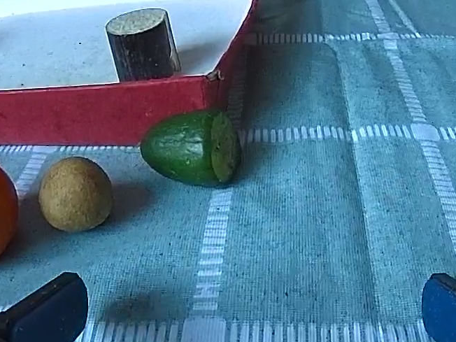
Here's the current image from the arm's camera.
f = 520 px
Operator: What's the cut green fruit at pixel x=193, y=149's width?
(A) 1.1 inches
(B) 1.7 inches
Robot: A
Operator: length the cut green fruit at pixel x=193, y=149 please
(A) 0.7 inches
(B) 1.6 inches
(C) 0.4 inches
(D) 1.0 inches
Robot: B
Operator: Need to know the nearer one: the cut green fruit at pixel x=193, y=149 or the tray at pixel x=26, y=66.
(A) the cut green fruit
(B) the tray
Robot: A
